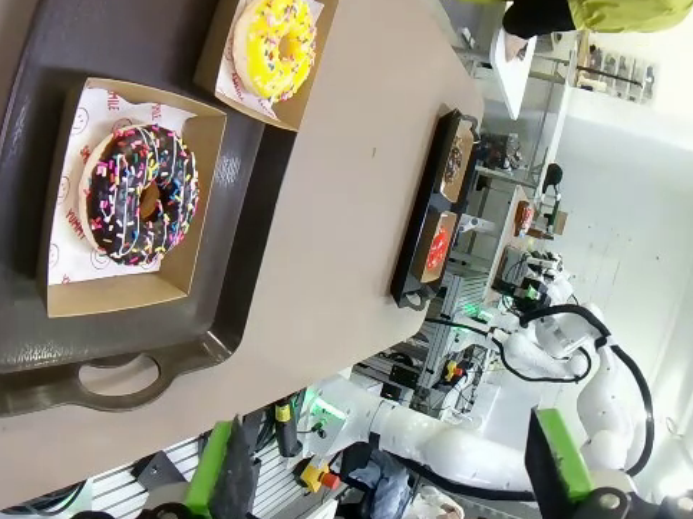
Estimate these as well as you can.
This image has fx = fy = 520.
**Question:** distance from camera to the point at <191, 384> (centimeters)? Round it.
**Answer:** 49 cm

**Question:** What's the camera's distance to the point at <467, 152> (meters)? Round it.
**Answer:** 1.03 m

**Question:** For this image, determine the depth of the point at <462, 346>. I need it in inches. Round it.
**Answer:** 106 in

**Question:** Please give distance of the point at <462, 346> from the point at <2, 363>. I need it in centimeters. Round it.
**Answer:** 258 cm

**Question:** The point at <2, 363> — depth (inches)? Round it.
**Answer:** 11 in

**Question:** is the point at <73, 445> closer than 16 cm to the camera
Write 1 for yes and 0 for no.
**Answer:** 0

